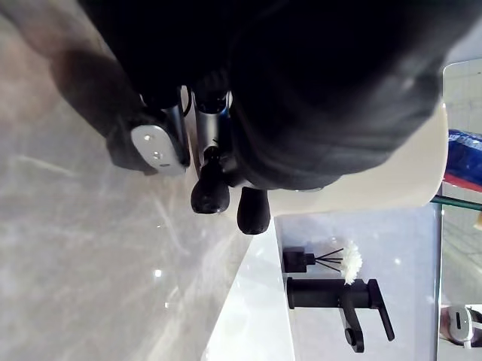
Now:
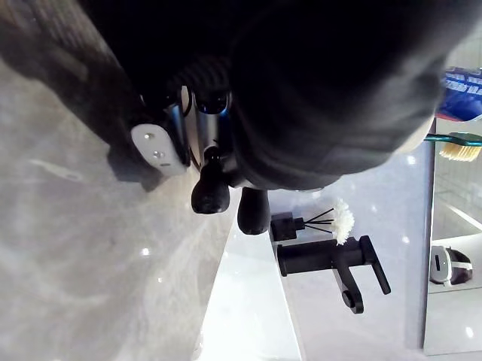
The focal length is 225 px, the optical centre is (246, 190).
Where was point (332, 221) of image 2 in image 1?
[341, 260]
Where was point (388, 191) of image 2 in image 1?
[398, 239]
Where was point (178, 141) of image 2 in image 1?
on the gripper
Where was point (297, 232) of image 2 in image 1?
[308, 266]
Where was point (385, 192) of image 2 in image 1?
[395, 239]
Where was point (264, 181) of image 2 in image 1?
on the gripper
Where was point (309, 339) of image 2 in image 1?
out of view
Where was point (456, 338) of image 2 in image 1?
out of view
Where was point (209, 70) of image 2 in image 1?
on the gripper
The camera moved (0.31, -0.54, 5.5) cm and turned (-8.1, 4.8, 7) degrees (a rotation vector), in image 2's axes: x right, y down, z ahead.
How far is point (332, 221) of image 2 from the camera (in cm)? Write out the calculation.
In image 1: (341, 260)
Lens distortion: small
Corrected for the turn = (341, 260) rotated by (8.1, -4.8, -7) degrees = (323, 215)
Disparity in x = 323 - 332 = -9 px, too small to triangulate
Estimated depth ≈ 41.7 cm
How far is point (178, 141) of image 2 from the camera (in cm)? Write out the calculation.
In image 1: it moves with the camera, so can't triangulate
Estimated depth ≈ 9.3 cm
